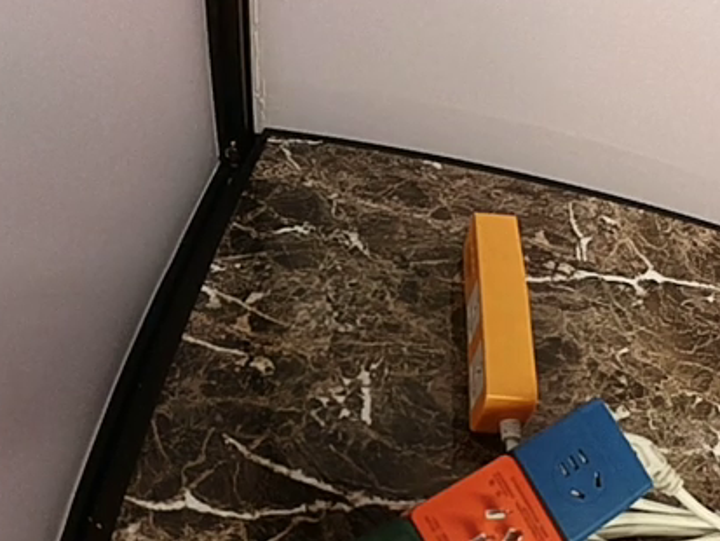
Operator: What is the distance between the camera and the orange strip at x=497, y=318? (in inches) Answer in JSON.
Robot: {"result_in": 14.5}
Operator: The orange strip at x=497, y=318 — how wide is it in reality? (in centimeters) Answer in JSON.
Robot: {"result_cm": 4.5}
